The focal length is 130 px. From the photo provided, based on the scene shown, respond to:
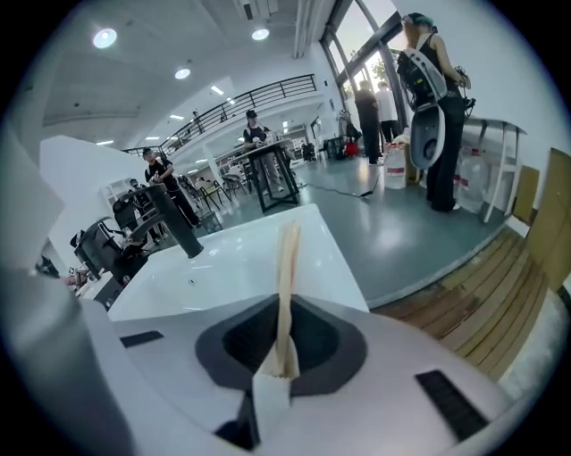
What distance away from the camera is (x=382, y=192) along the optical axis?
127.8 centimetres

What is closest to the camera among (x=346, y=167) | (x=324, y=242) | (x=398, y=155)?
(x=324, y=242)

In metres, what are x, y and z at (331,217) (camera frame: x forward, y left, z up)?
(1.190, -0.415, 0.098)

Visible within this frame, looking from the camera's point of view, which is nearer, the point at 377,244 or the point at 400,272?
the point at 400,272

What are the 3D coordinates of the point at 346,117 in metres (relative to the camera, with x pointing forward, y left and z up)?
(2.863, -1.650, 3.018)

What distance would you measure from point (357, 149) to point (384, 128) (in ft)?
4.23

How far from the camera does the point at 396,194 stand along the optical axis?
3.786 ft

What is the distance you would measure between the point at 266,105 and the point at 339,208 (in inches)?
180.12

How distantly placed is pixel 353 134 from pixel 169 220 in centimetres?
427.7

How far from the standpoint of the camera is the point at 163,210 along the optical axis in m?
0.22

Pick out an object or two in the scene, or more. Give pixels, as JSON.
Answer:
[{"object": "stick", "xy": [288, 261]}]

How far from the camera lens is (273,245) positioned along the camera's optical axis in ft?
0.74

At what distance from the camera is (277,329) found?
9.6cm

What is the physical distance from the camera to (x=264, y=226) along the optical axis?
279mm

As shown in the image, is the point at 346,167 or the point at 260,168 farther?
the point at 346,167

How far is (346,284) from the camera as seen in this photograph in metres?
0.14

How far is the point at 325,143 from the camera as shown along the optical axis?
12.964 feet

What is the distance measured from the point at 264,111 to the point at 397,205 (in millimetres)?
4850
